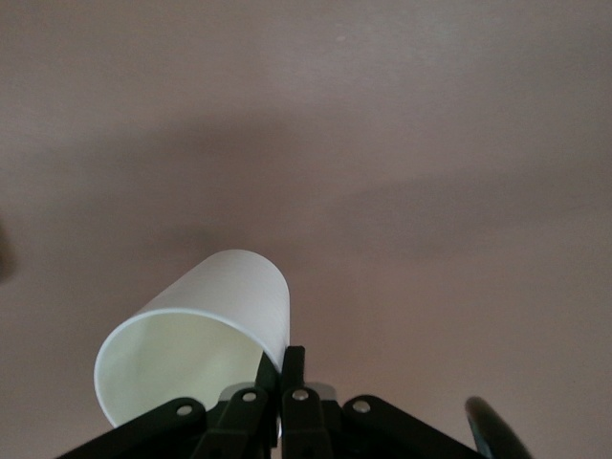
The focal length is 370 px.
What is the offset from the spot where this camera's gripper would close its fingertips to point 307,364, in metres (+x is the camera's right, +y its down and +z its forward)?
(0.010, 0.074, 0.204)

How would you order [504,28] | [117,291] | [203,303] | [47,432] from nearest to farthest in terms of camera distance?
[203,303], [504,28], [117,291], [47,432]

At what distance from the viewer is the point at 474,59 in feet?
0.906

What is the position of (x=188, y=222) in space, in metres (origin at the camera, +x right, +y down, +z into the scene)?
(-0.102, -0.007, 0.316)

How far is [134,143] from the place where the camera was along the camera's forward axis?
29.3 centimetres

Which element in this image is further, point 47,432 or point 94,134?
point 47,432

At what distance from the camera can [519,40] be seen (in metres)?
0.272

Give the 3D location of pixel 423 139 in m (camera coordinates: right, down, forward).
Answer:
(0.092, -0.074, 0.296)

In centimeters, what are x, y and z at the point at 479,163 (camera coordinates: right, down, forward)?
(14.1, -5.6, 30.3)

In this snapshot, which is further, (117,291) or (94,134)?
(117,291)

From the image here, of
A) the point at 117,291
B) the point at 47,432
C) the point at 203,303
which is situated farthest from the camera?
the point at 47,432

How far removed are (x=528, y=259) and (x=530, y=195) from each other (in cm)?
6.1

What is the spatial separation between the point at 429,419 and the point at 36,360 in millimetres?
407

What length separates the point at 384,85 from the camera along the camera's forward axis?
28.1 centimetres

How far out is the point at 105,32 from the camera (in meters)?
0.266

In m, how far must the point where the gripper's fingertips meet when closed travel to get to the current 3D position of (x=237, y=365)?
0.045

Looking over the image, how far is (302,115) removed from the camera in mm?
288

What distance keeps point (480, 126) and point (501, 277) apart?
14.0cm

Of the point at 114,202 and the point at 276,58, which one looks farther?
the point at 114,202

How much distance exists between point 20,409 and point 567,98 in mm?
586

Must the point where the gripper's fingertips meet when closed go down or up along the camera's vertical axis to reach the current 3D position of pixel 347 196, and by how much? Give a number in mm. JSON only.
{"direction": "up", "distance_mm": 89}

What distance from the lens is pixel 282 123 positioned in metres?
0.290

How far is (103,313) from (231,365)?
210mm

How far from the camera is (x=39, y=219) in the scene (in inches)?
12.29

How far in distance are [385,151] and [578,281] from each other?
0.224 metres

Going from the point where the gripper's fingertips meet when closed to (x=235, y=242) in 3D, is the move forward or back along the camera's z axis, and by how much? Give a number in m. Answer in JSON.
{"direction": "forward", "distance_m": 0.159}

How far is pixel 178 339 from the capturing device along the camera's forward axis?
0.188 metres
